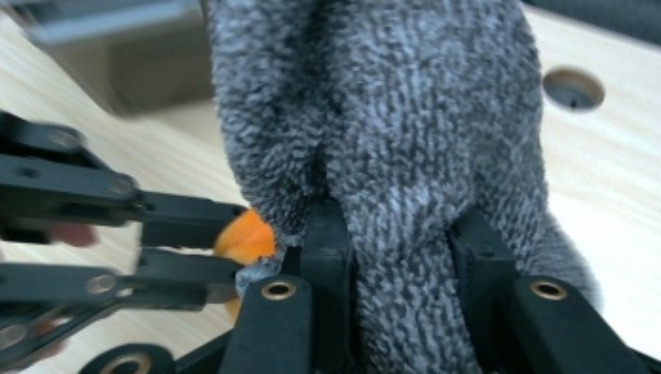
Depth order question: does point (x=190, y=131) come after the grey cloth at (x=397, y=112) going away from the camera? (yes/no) yes
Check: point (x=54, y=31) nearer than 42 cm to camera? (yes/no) yes
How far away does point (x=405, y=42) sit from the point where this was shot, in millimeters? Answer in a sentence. Seen from the camera, point (x=405, y=42) lies at a depth of 75 mm.
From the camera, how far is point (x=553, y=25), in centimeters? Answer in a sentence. The camera sees point (x=553, y=25) at a depth of 37.1 cm.
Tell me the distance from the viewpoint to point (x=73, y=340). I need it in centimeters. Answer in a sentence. Point (x=73, y=340) has a depth from the camera of 24.9 cm.
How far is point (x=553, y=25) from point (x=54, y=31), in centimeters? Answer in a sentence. distance from point (x=553, y=25) to point (x=54, y=31) is roughly 38.8 cm
